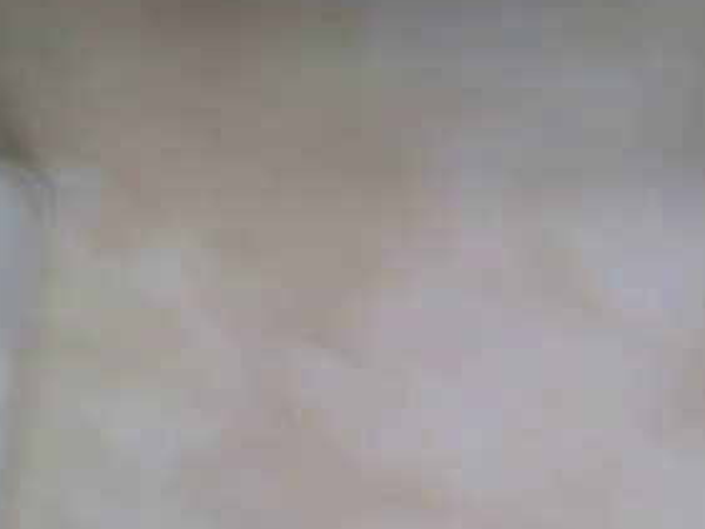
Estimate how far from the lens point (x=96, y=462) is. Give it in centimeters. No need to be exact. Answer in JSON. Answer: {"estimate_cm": 15}
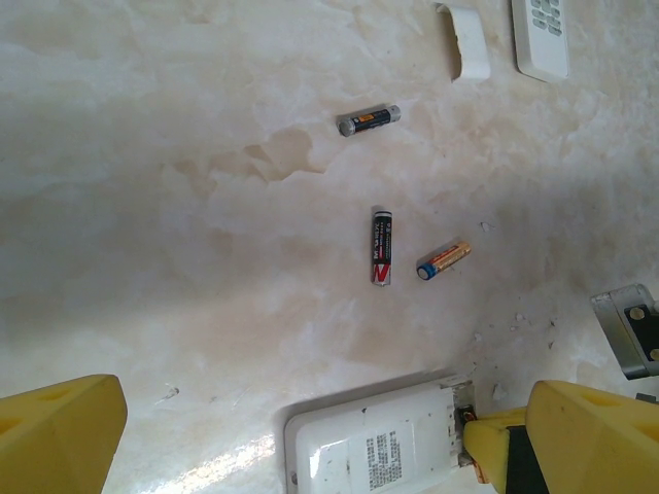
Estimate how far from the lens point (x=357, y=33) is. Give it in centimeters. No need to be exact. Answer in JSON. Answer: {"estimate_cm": 25}
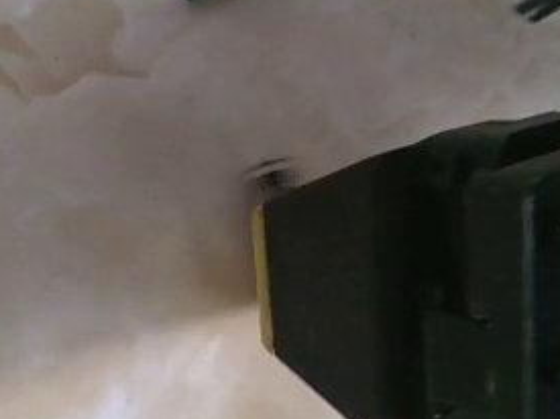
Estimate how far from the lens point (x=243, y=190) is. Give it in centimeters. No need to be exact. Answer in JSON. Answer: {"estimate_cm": 23}
